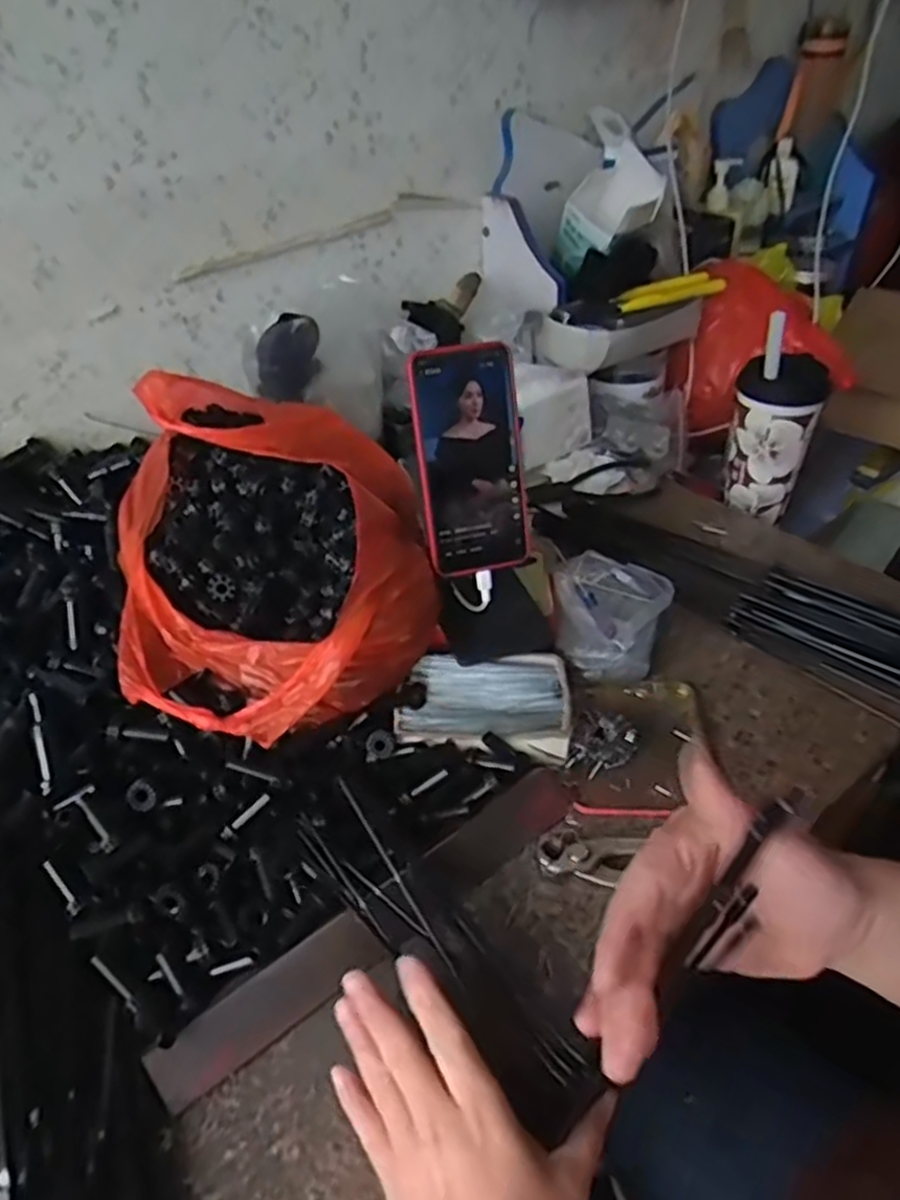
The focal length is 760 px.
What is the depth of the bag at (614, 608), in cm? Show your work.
Opposite edges: (597, 552), (597, 682)
Real span parallel to the image plane ≈ 10.8 cm
Apparent span = 682 − 552 = 130 px
Depth = focal length × real span ÷ apparent span = 760 × 10.8 ÷ 130 = 63.1 cm
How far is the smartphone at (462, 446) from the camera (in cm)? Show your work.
Opposite edges: (457, 345), (483, 571)
Real span parallel to the image plane ≈ 16.7 cm
Apparent span = √((483 − 457)² + (571 − 345)²) = 227 px
Depth = focal length × real span ÷ apparent span = 760 × 16.7 ÷ 227 = 55.9 cm
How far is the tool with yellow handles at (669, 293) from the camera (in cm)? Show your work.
Opposite edges: (614, 304), (724, 279)
Real span parallel to the image plane ≈ 12.9 cm
Apparent span = √((724 − 614)² + (304 − 279)²) = 113 px
Depth = focal length × real span ÷ apparent span = 760 × 12.9 ÷ 113 = 86.8 cm
